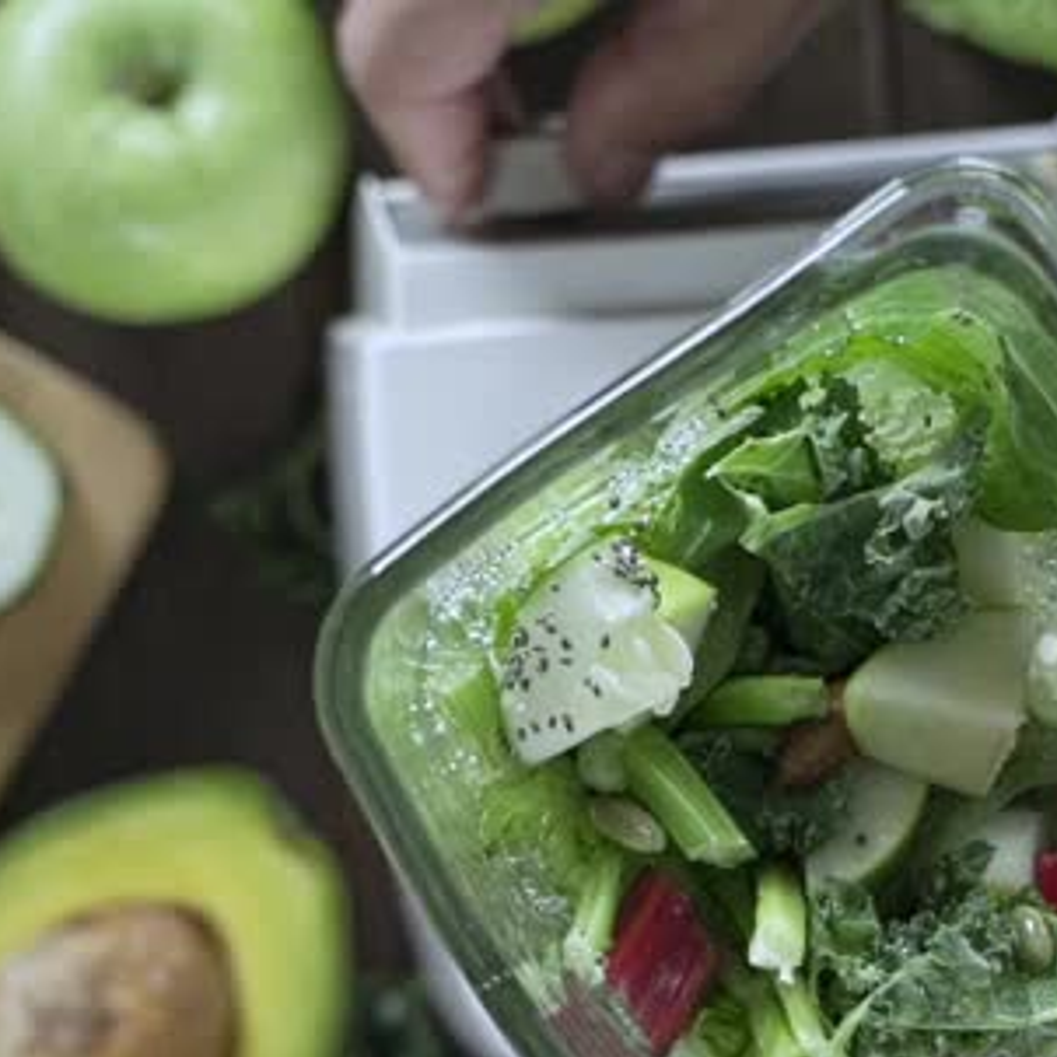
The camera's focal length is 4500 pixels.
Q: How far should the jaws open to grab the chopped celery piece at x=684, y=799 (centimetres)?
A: 0.9 centimeters.
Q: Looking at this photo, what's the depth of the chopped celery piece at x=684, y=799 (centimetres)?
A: 67.0 centimeters.
